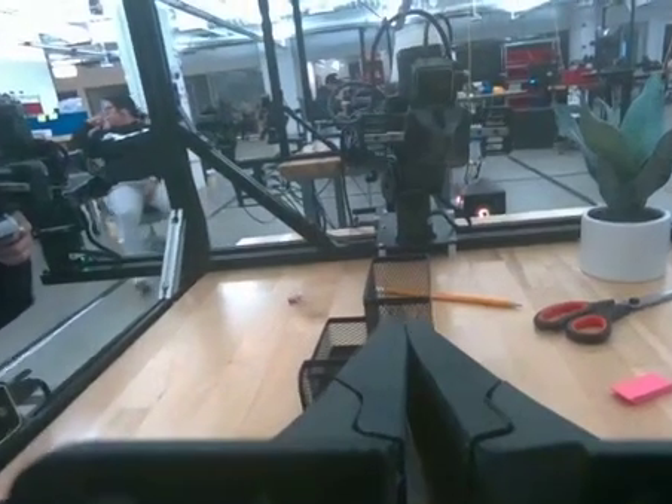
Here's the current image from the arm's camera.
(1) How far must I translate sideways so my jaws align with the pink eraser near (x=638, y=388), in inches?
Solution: Looks like 8.2 inches to the right.
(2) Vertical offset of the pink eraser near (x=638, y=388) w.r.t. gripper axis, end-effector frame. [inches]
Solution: It's 6.6 inches down.
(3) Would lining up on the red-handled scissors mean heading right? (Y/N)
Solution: Y.
